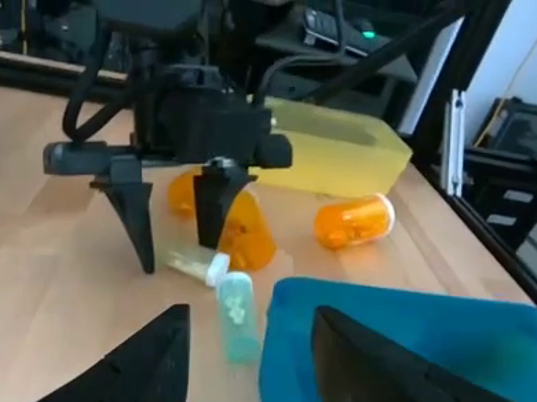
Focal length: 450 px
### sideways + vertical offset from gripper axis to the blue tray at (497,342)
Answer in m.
The gripper should go 0.18 metres to the right and 0.10 metres down.

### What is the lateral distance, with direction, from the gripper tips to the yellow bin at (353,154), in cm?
Roughly 14 centimetres to the right.

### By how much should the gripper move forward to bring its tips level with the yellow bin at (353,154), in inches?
It's 16 inches.

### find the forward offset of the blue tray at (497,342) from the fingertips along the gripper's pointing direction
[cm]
Approx. 16 centimetres.

